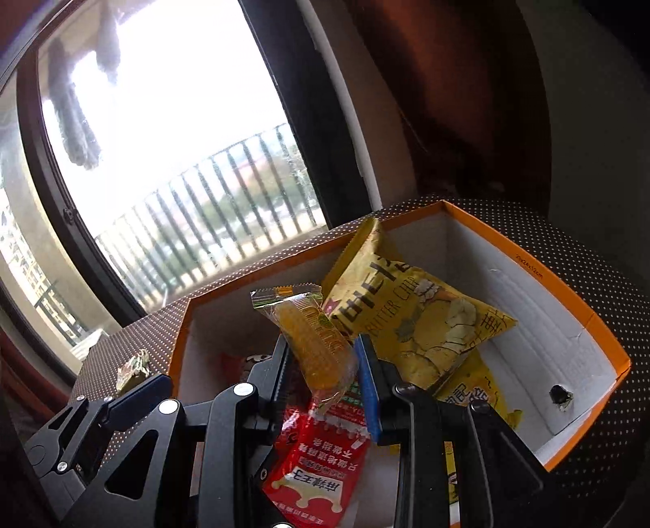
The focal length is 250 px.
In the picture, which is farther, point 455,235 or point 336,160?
point 336,160

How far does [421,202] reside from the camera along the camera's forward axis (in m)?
0.479

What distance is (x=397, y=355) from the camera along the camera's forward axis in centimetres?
15.5

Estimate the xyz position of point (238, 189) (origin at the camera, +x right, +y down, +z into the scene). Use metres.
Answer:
(-0.238, -0.245, 0.620)

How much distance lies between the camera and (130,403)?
0.080m

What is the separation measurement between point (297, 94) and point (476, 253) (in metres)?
0.529

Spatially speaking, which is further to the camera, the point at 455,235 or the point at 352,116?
the point at 352,116

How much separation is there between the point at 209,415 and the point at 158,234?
0.739 m

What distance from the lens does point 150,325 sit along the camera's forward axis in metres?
0.466

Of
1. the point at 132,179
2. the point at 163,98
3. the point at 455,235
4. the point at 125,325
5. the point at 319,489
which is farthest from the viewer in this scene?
the point at 125,325

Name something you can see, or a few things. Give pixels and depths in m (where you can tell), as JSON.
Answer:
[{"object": "clear wrapper", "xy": [316, 341]}, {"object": "orange-rimmed box", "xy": [528, 260], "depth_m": 0.136}, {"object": "small yellow-green packet", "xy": [131, 372], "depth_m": 0.309}, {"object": "yellow butter-chip bag", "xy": [419, 317], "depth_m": 0.156}]

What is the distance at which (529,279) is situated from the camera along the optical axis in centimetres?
14.0

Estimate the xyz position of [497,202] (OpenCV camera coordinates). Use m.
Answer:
(0.353, -0.161, 0.416)

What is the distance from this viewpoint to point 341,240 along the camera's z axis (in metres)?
0.235

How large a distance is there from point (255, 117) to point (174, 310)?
0.499 m

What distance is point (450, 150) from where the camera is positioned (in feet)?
1.302

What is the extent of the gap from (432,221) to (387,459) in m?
0.226

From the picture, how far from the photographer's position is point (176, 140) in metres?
0.489
